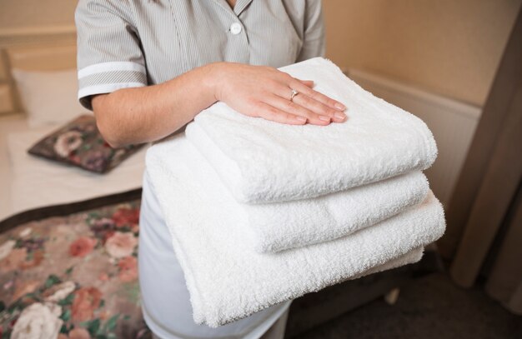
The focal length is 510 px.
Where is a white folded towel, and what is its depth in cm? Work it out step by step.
Location: (266, 274)
Edge pixels: (171, 234), (416, 259)
Size in the image = sqrt((416 - 171)**2 + (259 - 234)**2) = 246 px
Actual size ~ 30.0 cm
Depth = focal length * actual size / size in the image = 510 * 30.0 / 246 = 62.2 cm
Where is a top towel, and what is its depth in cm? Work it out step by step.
Location: (313, 147)
Edge pixels: (198, 147), (431, 135)
Size in the image = sqrt((431 - 198)**2 + (147 - 135)**2) = 233 px
Actual size ~ 27.3 cm
Depth = focal length * actual size / size in the image = 510 * 27.3 / 233 = 59.8 cm
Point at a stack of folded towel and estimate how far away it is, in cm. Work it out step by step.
Location: (294, 198)
Edge pixels: (172, 231), (434, 158)
Size in the image = sqrt((434 - 172)**2 + (231 - 158)**2) = 272 px
Actual size ~ 32.7 cm
Depth = focal length * actual size / size in the image = 510 * 32.7 / 272 = 61.3 cm
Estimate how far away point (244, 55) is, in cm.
79.8
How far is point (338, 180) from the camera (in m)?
0.579
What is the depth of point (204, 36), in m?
0.760
